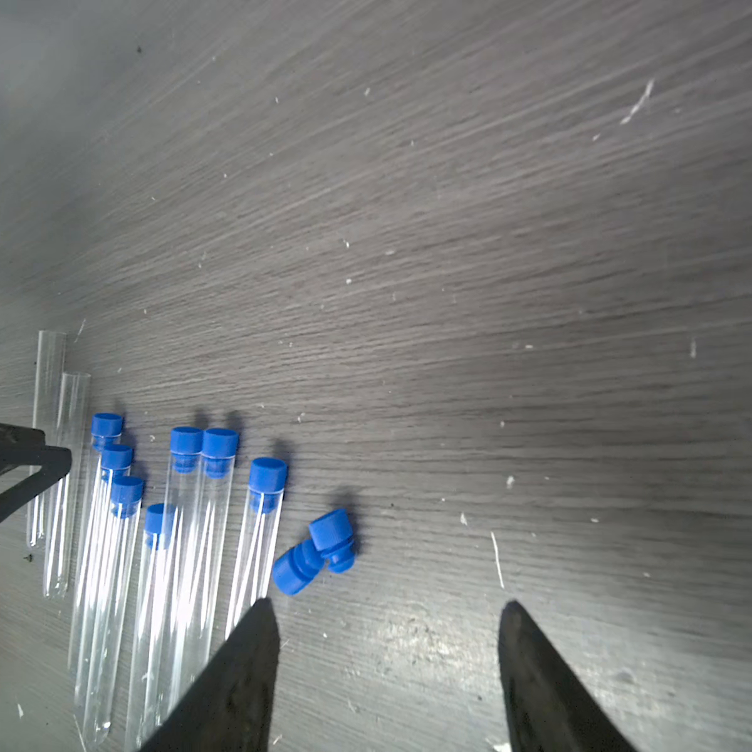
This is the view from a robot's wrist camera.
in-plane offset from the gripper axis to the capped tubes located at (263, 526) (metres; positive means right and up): -0.07, -0.06
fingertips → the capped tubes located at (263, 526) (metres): 0.13
